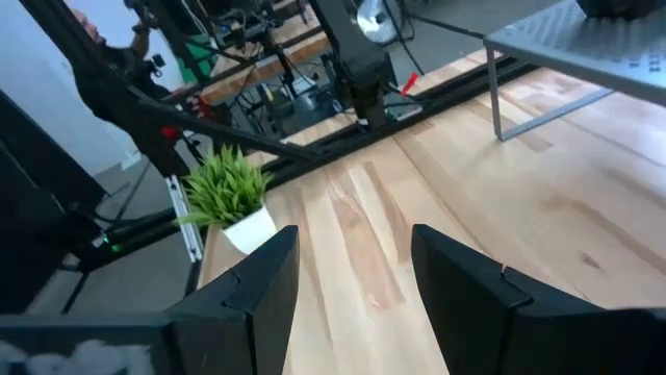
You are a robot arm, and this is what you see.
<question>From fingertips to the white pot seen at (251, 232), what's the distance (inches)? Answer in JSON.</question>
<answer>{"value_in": 15.5}</answer>
